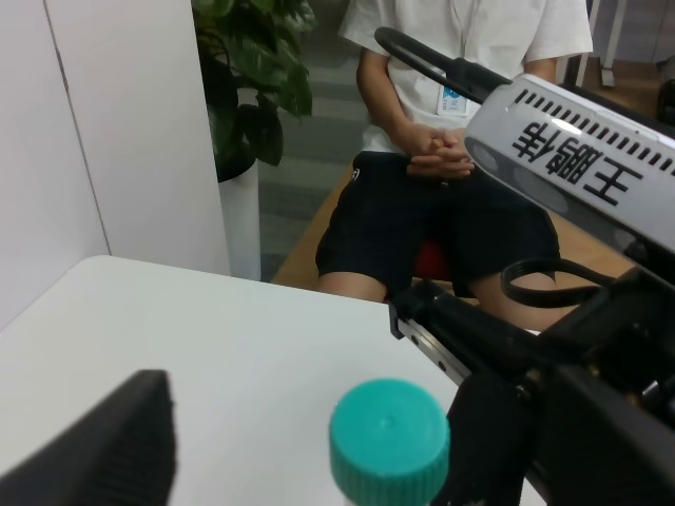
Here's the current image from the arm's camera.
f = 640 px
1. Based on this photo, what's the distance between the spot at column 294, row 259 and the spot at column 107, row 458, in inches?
Approx. 63.9in.
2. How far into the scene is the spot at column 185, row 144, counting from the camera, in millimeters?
Approx. 1026mm.
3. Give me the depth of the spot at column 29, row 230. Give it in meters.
Approx. 0.693m.
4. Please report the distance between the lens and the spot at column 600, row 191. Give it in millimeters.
Approx. 192mm.
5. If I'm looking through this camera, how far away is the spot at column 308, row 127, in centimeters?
Approx. 276.7cm.
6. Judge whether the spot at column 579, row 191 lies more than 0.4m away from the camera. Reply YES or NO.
NO.
